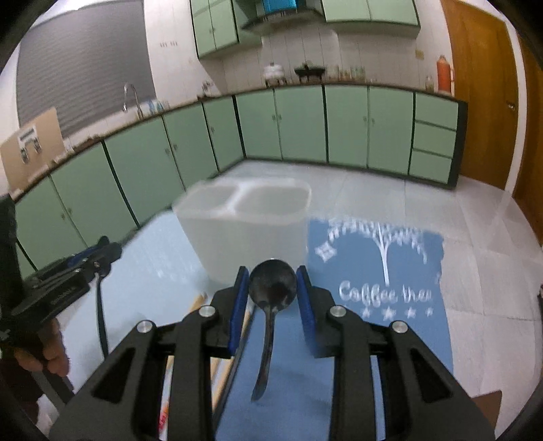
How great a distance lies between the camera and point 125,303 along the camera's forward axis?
25.4 centimetres

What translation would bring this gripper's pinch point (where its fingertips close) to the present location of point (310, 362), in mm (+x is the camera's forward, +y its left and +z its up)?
(47, -38, -108)

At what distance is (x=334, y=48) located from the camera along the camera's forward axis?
1.471m

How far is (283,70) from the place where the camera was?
169.9cm

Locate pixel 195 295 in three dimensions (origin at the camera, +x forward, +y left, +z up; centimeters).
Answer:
(26.4, 10.7, -10.3)

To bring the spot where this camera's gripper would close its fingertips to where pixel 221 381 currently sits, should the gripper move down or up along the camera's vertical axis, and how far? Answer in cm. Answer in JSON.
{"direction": "down", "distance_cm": 12.9}

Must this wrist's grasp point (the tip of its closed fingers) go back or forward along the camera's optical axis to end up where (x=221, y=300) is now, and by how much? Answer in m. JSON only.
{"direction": "back", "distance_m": 0.041}

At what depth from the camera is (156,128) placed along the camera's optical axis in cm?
122.5

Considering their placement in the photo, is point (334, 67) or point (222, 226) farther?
point (334, 67)

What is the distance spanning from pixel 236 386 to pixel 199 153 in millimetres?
1780

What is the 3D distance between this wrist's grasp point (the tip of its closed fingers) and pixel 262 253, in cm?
8.6

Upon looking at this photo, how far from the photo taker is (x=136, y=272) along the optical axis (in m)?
0.308

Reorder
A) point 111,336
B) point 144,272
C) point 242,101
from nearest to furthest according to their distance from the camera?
point 111,336 < point 144,272 < point 242,101

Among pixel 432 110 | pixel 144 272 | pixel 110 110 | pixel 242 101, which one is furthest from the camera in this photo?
pixel 242 101

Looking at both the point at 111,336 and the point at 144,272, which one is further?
the point at 144,272

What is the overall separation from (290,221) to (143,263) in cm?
30.5

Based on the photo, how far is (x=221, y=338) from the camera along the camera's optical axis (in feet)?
0.210

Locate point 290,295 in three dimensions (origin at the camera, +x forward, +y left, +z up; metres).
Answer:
(0.117, -0.011, -0.043)

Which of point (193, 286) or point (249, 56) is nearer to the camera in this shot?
point (193, 286)

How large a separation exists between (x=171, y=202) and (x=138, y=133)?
0.611 m

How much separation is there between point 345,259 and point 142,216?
1507mm

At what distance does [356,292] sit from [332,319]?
0.628 feet

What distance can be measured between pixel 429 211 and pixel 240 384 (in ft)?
4.806

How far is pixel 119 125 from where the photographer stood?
1.355 metres

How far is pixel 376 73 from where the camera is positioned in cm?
143.8

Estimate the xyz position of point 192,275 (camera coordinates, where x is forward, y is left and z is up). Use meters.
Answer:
(0.294, 0.121, -0.081)

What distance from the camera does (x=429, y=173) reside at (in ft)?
4.274
